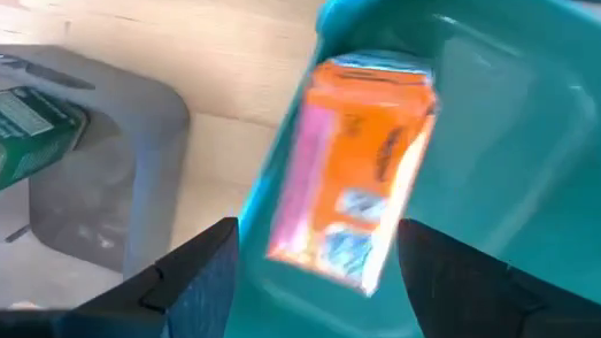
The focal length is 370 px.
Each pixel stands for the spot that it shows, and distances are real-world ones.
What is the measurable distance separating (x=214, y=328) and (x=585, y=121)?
0.23m

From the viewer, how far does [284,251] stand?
0.422ft

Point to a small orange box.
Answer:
[352, 174]

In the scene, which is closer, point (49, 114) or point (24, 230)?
point (49, 114)

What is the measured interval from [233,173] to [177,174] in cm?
4.0

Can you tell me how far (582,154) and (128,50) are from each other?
28.8cm

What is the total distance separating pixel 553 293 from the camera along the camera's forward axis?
0.07 m

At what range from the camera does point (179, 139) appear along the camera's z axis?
9.54 inches

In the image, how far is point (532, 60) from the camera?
0.21 m

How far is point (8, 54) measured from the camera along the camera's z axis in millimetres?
199

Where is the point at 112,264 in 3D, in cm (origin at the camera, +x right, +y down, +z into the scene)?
(-16.5, 8.4, 31.9)

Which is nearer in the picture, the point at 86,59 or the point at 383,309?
the point at 86,59

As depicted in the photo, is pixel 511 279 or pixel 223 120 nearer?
pixel 511 279

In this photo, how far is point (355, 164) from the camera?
116 millimetres

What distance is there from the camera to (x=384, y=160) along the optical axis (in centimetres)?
11.4

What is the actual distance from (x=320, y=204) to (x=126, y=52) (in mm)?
190

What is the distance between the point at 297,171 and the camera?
12.2cm

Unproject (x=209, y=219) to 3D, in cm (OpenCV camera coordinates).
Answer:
(-7.0, 3.9, 28.5)
